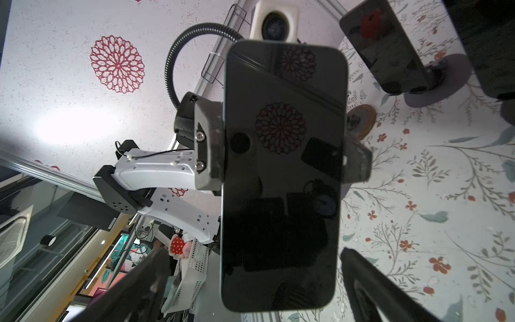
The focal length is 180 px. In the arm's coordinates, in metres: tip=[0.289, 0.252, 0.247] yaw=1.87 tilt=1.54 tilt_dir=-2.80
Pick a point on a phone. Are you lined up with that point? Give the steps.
Phone: at (371, 26)
Spot straight below the gripper: (296, 276)
Error right in the image ≈ 0.179 m
Error up in the image ≈ 0.228 m
Image right, in the arm's axes = (cos(yaw), sin(yaw)) = (cos(1.87), sin(1.87)) = (-0.295, 0.956)
Image up, in the arm's axes = (-sin(yaw), cos(yaw)) = (-0.956, -0.295)
Move = error right × image right + error up × image up = 0.179 × (-0.295, 0.956) + 0.228 × (-0.956, -0.295) = (-0.271, 0.104) m
Target = tip + move = (0.289, 0.252) + (-0.271, 0.104) = (0.018, 0.356) m
Distance to move = √((-0.271)² + 0.104²) = 0.290 m
Lined up (within 0.02 m)? 0.290 ≥ 0.02, so no
